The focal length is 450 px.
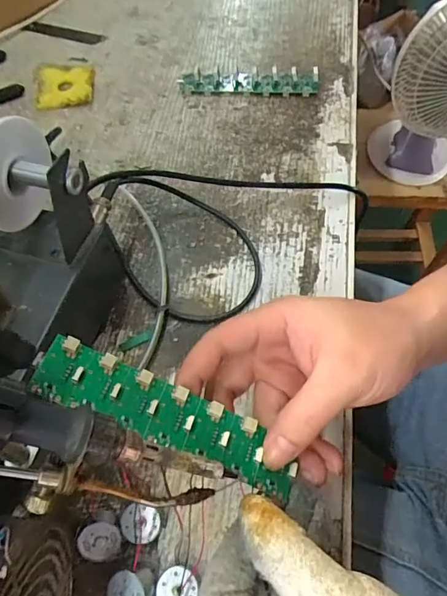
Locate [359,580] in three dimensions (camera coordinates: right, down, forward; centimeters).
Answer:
(5.4, 11.2, 17.9)

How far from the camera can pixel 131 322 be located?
343mm

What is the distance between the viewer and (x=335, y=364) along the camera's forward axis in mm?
224

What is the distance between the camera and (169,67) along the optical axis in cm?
47.9

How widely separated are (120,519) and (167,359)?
108mm

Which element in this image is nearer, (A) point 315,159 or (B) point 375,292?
(A) point 315,159

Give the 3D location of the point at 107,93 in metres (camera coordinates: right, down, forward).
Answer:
(-0.117, -0.208, 0.459)

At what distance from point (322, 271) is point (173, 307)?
4.76 inches

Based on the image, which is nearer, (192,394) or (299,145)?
(192,394)

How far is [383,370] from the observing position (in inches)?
8.91

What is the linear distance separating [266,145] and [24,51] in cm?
28.9

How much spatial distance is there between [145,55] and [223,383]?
0.39 meters

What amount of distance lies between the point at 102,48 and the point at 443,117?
1.565 feet

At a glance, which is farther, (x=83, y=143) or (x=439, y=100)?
(x=439, y=100)

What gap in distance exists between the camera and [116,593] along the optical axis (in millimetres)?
249

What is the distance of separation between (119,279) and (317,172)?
0.652 ft

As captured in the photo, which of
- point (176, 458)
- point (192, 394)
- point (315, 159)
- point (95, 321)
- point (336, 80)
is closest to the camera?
point (176, 458)

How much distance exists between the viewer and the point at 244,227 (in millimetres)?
381

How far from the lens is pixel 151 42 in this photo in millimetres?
495

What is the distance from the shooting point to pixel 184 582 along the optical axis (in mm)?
253

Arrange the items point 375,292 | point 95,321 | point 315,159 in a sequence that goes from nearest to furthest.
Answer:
point 95,321 → point 315,159 → point 375,292

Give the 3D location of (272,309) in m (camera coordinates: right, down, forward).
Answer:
(0.027, 0.006, 0.251)

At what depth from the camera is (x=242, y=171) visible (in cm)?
41.1
